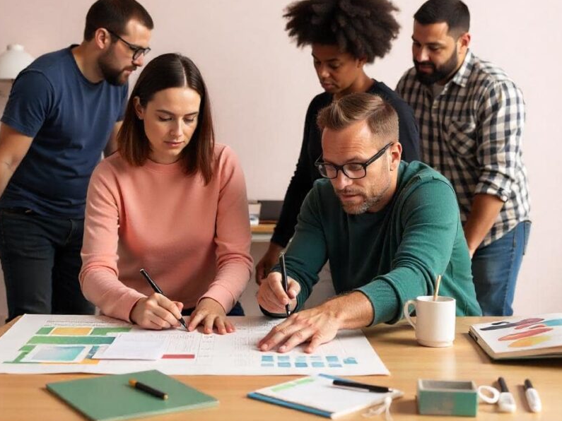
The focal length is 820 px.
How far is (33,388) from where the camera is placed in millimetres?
1380

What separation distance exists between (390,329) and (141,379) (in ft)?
2.08

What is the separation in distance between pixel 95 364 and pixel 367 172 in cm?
79

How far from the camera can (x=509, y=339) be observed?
1.65m

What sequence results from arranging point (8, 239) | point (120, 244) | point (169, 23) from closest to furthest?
point (120, 244), point (8, 239), point (169, 23)

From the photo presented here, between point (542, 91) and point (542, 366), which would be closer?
point (542, 366)

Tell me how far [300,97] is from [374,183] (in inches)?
94.3

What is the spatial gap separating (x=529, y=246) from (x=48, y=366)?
135 inches

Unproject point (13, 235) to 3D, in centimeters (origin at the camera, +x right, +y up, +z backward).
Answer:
(-93, -9, -282)

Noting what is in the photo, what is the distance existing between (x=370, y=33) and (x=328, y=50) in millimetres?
146

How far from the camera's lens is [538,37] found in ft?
14.2

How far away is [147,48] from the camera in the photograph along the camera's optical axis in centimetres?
297

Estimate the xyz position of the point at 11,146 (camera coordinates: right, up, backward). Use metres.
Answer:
(-0.91, 0.22, -2.73)

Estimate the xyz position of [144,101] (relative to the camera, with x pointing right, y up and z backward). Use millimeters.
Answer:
(-350, 281, -2081)

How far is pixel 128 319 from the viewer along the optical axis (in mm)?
1849

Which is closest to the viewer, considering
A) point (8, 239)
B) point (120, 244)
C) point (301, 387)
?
point (301, 387)

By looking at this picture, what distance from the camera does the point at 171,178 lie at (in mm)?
2129

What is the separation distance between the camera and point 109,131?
9.99ft

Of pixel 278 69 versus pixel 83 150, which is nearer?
pixel 83 150

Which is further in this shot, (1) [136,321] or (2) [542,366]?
(1) [136,321]

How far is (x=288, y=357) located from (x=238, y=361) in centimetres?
10

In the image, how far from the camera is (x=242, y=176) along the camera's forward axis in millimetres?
2186

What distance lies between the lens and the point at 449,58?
2817 millimetres
